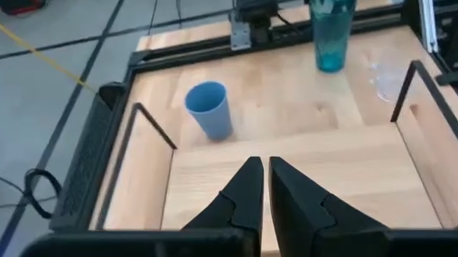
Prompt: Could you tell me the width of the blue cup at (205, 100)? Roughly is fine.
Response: approx. 68 mm

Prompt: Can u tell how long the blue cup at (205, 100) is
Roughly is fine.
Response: approx. 119 mm

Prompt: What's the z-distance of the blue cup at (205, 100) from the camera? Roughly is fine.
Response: approx. 582 mm

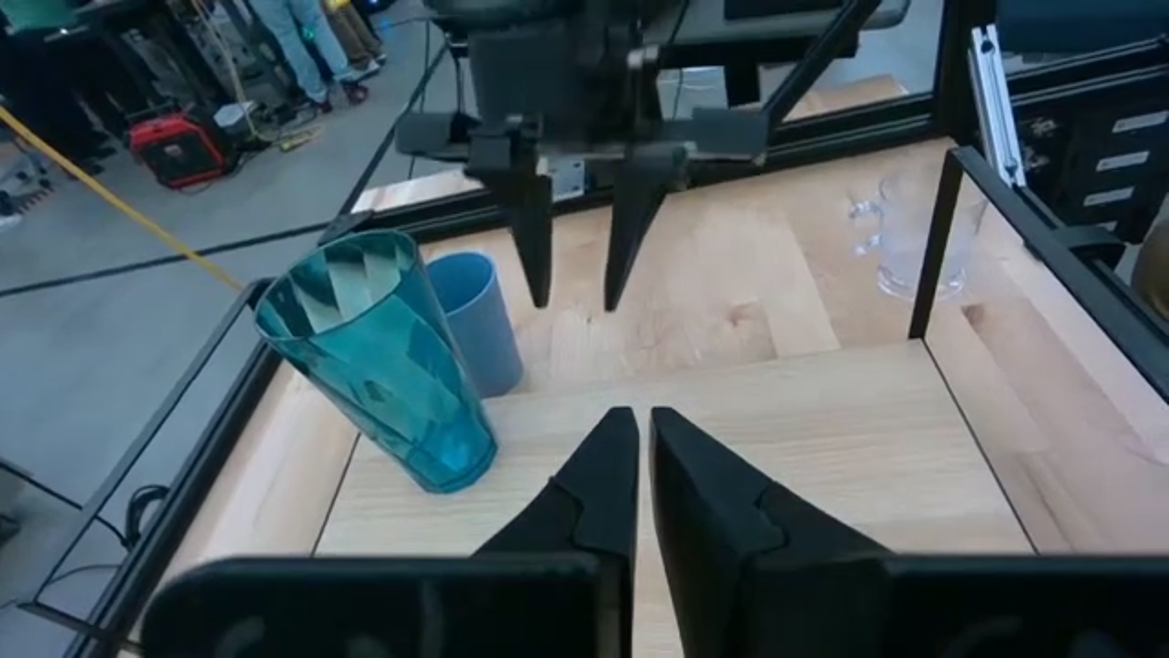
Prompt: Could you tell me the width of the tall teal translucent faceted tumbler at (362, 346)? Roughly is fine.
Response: approx. 73 mm

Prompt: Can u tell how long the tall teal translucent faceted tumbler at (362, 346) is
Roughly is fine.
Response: approx. 166 mm

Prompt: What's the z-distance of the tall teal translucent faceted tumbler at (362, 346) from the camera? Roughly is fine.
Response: approx. 288 mm

